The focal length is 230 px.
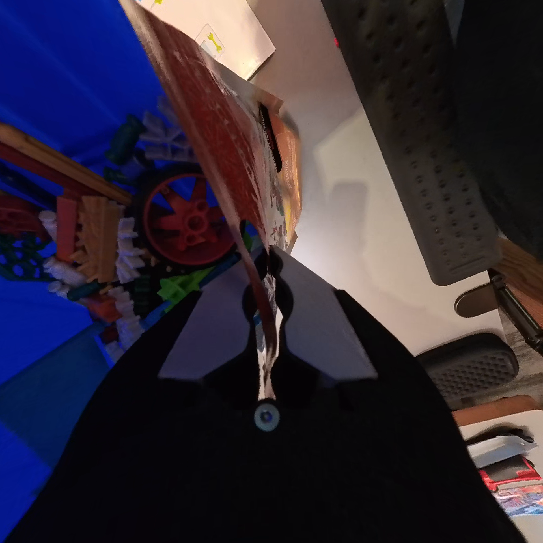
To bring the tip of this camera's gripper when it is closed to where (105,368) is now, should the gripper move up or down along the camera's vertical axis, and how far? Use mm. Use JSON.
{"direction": "down", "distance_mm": 71}

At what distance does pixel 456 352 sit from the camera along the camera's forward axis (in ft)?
1.471

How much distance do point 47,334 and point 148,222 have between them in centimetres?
8.7

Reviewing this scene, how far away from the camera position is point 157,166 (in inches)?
4.39

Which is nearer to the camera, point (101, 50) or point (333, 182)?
point (101, 50)

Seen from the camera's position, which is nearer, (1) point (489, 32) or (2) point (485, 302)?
(1) point (489, 32)

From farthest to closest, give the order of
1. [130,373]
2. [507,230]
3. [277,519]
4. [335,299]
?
[507,230]
[335,299]
[130,373]
[277,519]

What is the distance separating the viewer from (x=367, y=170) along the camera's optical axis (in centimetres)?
32.6

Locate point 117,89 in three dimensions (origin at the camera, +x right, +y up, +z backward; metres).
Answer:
(-0.050, 0.059, -0.074)

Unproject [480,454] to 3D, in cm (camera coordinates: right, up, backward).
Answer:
(47.2, -41.2, -51.5)

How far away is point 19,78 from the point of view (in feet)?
0.219

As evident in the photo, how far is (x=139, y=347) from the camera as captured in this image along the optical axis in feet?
0.235

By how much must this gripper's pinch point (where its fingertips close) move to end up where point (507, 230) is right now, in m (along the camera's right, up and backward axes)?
(0.309, 0.038, -0.146)

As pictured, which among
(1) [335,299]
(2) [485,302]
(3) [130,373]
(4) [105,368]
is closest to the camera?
(3) [130,373]

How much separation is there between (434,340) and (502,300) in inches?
5.55

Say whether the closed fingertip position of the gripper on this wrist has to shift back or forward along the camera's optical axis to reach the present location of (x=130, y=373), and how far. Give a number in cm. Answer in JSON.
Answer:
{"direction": "back", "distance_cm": 8.7}

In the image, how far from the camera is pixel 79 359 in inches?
5.04

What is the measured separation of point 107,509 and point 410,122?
0.388 metres

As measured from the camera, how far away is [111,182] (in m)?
0.100

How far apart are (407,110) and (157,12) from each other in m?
0.309

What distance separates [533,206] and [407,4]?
0.790 feet

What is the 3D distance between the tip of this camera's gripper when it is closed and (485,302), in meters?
0.476

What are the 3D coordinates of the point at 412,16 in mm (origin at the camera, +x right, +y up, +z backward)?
(148, 267, -239)

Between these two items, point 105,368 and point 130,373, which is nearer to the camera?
point 130,373

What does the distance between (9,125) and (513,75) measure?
0.331 metres

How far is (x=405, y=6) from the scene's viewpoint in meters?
0.235

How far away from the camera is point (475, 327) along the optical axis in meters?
0.446
